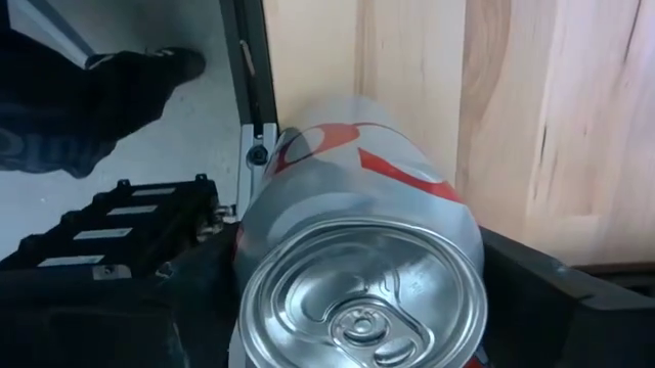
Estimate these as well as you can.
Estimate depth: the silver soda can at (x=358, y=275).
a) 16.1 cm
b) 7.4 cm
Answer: b
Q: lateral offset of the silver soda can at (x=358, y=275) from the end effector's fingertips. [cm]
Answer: left by 0.3 cm
